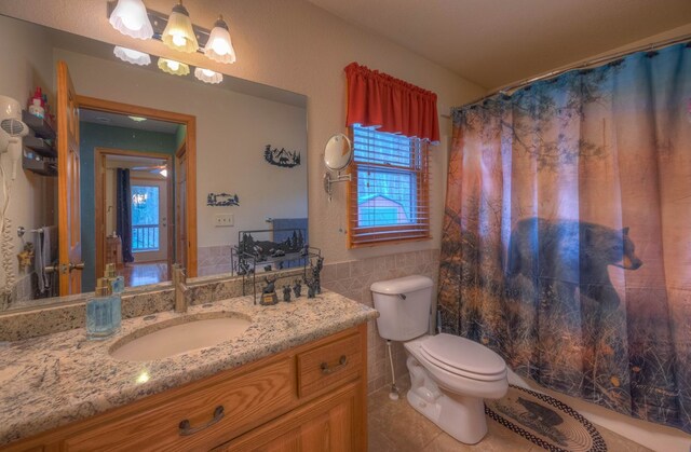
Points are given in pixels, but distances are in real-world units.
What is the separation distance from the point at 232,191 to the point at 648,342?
2.19 metres

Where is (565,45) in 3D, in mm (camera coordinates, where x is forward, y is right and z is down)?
(1874, 1492, -1224)

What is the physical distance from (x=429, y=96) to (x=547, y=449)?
2201 mm

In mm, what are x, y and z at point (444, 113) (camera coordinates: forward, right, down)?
(2168, 776, -882)

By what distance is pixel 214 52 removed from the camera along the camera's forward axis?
116cm

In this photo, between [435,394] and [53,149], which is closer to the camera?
[53,149]

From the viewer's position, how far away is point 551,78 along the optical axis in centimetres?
167

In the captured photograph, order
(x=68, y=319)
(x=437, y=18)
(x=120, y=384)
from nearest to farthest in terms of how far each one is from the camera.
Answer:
(x=120, y=384)
(x=68, y=319)
(x=437, y=18)

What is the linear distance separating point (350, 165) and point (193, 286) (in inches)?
40.9

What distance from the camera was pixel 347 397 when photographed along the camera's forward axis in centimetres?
100

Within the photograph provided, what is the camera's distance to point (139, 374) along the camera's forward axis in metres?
0.66

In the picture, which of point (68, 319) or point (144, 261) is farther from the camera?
point (144, 261)

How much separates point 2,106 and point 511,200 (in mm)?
2381

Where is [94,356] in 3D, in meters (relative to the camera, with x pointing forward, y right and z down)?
(0.75, -0.69, 0.36)

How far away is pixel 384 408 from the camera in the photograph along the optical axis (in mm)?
1765

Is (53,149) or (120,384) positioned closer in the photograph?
(120,384)

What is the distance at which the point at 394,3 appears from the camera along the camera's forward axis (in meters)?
1.49

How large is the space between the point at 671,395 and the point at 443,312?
1157mm

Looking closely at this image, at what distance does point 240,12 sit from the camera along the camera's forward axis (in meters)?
1.28

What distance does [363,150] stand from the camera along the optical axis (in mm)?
1743

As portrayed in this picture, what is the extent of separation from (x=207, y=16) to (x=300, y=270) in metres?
1.23

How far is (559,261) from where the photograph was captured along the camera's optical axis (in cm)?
163

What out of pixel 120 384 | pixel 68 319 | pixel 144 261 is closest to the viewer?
pixel 120 384
